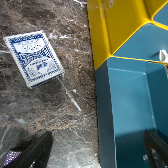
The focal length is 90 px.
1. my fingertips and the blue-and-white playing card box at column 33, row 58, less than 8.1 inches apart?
Yes
